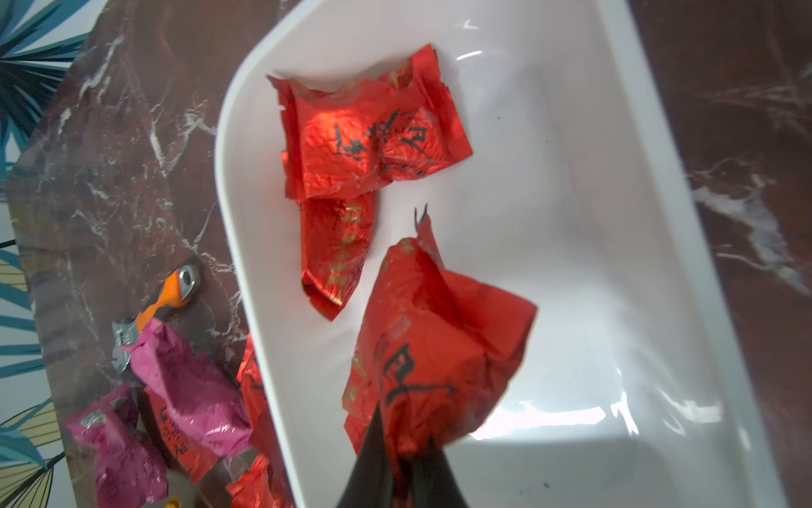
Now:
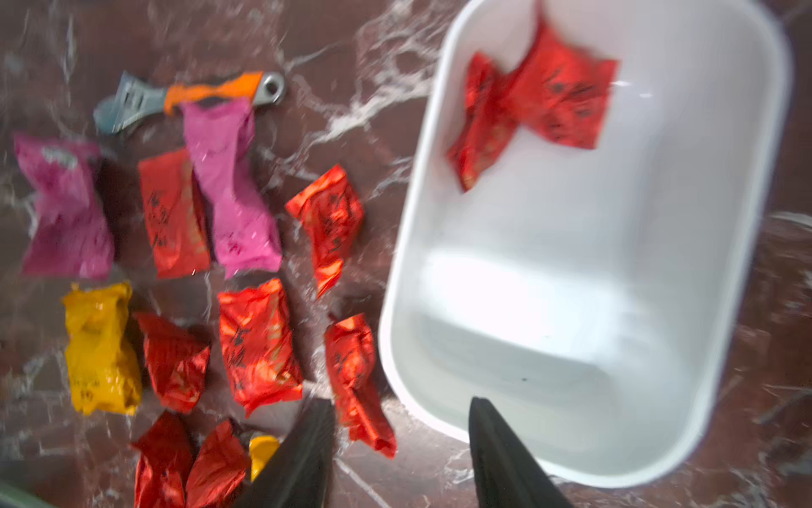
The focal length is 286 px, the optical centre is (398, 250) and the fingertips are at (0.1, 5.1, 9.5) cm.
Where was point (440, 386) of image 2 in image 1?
out of view
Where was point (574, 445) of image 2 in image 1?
out of view
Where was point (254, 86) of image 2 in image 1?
[176, 286]
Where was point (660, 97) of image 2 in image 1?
[496, 41]
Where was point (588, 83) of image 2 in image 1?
[390, 111]
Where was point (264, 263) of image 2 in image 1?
[246, 440]
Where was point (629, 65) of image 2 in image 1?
[443, 40]
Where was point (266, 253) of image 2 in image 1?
[240, 434]
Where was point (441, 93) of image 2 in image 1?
[240, 251]
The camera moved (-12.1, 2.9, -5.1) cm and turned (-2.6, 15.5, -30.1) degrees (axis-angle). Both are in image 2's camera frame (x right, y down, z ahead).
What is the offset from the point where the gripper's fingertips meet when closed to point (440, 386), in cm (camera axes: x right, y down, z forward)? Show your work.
Match in image 1: out of view, so can't triangulate
Depth by eye ~ 19.3 cm
Right of the camera ~ 2.8 cm
Down from the camera ~ 8.6 cm
Offset = (right, down, depth) - fingertips = (2.8, 8.6, 19.3) - (0.1, 5.1, 9.5) = (2.7, 3.5, 9.8) cm
Between the fingers? no
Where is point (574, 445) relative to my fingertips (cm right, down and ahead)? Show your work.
Match in image 1: out of view, so can't triangulate
Depth by eye ~ 16.0 cm
Right of the camera ~ 9.8 cm
Down from the camera ~ 10.2 cm
Offset = (right, down, depth) - fingertips = (9.8, 10.2, 16.0) - (0.1, 5.1, 9.5) = (9.7, 5.1, 6.5) cm
Between the fingers? no
